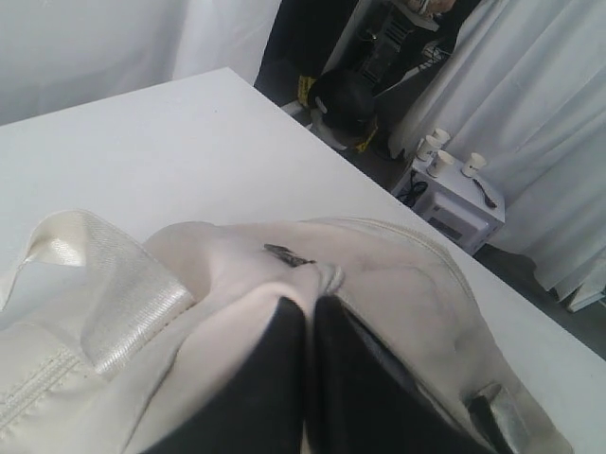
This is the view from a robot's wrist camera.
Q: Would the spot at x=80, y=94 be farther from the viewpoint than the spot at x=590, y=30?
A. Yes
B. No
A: B
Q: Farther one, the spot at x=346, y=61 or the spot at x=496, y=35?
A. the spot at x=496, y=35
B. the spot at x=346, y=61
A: B
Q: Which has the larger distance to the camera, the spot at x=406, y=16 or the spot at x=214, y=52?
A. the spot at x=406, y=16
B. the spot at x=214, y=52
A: A
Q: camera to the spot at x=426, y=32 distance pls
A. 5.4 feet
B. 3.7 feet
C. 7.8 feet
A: C
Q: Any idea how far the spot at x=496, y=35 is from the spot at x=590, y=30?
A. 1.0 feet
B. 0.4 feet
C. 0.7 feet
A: A
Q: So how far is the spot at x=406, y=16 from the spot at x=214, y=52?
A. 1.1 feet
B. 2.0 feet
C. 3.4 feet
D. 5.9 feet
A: D
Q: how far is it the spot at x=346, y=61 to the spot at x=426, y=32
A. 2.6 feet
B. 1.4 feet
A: B
